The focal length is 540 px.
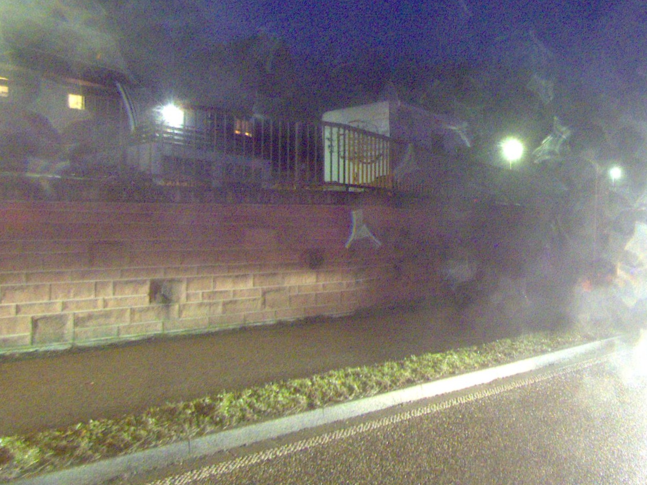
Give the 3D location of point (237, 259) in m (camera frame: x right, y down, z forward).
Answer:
(-1.08, 0.20, 7.13)

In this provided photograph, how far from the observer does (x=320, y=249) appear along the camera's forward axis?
7.73 m

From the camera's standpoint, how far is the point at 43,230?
6.04m

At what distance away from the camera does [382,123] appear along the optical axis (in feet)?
44.3

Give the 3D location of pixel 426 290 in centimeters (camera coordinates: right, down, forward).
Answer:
(193, 87, 991)

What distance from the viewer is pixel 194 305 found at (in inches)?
270

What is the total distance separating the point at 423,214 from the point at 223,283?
4440 mm

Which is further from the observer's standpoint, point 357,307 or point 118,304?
point 357,307

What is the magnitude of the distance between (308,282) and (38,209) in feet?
10.8

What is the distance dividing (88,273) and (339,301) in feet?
10.8

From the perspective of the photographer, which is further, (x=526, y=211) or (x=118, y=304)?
(x=526, y=211)

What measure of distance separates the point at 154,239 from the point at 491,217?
8575mm

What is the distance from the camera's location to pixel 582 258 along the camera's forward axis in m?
19.8

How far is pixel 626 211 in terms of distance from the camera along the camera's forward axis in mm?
28761

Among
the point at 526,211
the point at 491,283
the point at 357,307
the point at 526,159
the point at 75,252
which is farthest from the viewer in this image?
the point at 526,159

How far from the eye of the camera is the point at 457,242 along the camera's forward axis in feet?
36.4

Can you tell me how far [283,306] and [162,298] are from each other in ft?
5.17

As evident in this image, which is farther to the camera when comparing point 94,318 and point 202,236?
point 202,236

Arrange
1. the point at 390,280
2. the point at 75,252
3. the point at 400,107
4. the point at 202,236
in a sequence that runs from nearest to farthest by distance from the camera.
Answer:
the point at 75,252, the point at 202,236, the point at 390,280, the point at 400,107

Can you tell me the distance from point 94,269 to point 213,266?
1324mm

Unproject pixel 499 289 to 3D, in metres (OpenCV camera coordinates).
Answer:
(3.95, 1.02, 11.71)

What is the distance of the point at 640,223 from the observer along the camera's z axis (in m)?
32.1

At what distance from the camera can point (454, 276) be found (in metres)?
10.8
